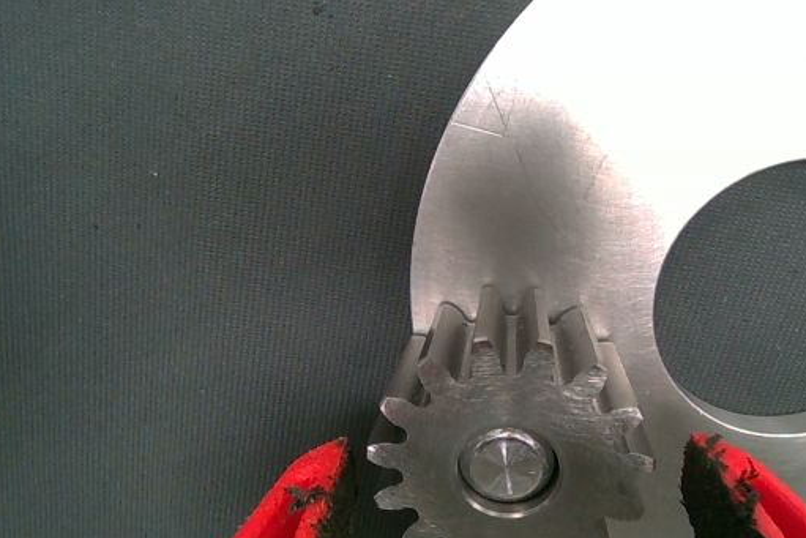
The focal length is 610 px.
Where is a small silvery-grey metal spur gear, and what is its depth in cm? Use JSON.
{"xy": [522, 450], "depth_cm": 8.6}
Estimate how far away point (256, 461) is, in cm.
13.2
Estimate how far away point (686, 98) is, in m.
0.10
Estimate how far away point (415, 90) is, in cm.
10.6
